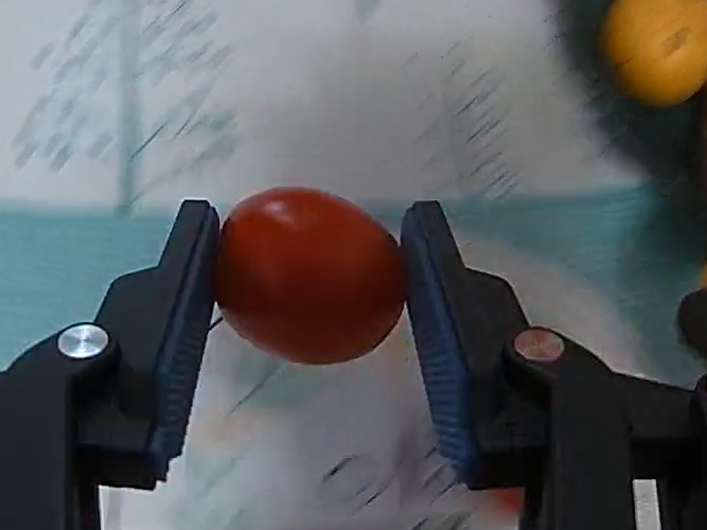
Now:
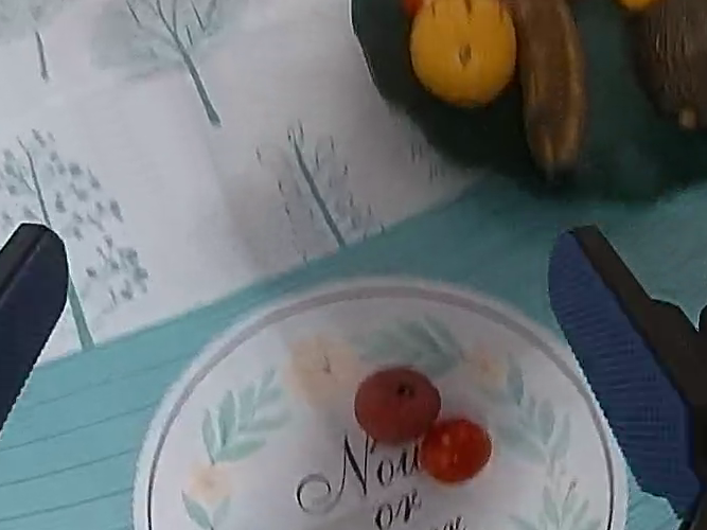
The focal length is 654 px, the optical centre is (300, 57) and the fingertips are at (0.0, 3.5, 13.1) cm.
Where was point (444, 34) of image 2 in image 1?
[661, 11]
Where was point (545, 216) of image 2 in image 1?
[686, 247]
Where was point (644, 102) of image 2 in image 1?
out of view
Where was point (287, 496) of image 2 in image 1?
[312, 478]
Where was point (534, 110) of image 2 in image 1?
out of view
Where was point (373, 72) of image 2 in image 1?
[562, 23]
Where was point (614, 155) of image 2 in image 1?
out of view
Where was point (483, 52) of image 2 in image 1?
[692, 47]
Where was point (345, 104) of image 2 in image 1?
[513, 45]
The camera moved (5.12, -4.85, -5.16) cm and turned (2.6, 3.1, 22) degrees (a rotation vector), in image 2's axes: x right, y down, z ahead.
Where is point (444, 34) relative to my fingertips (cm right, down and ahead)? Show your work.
Match in image 1: (661, 11)
Lens distortion: too large to triangulate
Depth ≈ 29.3 cm
Right of the camera ≈ 6.6 cm
Down from the camera ≈ -1.0 cm
Offset = (right, down, depth) − fingertips = (6.6, -1.0, 29.3) − (0.0, 3.5, 13.1) = (6.6, -4.5, 16.2) cm
Between the fingers? no
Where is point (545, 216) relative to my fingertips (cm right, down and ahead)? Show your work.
Match in image 1: (686, 247)
Lens distortion: too large to triangulate
Depth ≈ 28.5 cm
Right of the camera ≈ 11.5 cm
Down from the camera ≈ 7.5 cm
Offset = (right, down, depth) − fingertips = (11.5, 7.5, 28.5) − (0.0, 3.5, 13.1) = (11.5, 4.0, 15.4) cm
Between the fingers? no
